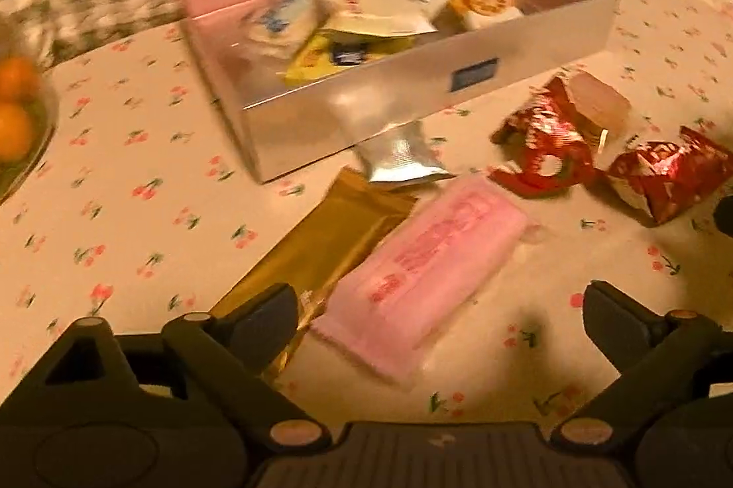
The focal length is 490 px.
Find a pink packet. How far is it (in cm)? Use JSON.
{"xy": [427, 276], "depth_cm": 16.7}
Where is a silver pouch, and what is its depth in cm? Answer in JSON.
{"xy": [397, 154], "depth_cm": 22.3}
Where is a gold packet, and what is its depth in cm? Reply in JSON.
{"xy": [318, 253], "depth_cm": 19.5}
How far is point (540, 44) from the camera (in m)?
0.284
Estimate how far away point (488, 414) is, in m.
0.161
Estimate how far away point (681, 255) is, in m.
0.210
